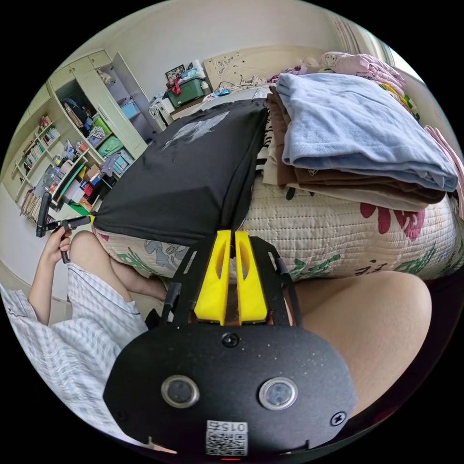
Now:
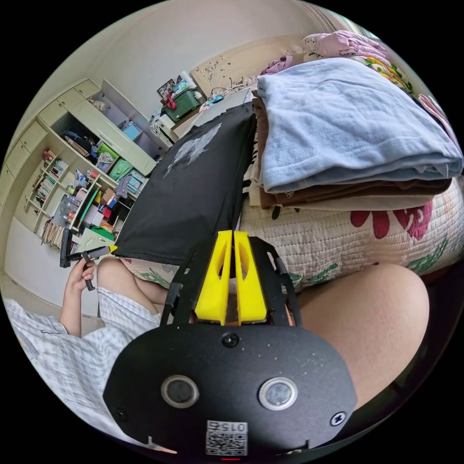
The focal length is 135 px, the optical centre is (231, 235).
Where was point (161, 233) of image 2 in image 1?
[151, 204]
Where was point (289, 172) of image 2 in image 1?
[318, 147]
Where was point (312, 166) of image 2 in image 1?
[341, 147]
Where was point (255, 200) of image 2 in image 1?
[270, 178]
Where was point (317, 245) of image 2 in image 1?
[329, 231]
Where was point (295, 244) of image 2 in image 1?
[307, 228]
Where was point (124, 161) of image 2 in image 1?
[116, 139]
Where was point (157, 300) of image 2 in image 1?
[132, 288]
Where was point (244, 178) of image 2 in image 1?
[258, 157]
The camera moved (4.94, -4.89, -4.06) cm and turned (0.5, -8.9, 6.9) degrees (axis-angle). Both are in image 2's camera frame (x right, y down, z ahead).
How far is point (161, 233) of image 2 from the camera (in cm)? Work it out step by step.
In image 1: (151, 204)
Lens distortion: too large to triangulate
Depth by eye: about 38.4 cm
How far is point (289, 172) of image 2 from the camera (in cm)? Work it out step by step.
In image 1: (318, 147)
Lens distortion: too large to triangulate
Depth by eye: about 16.9 cm
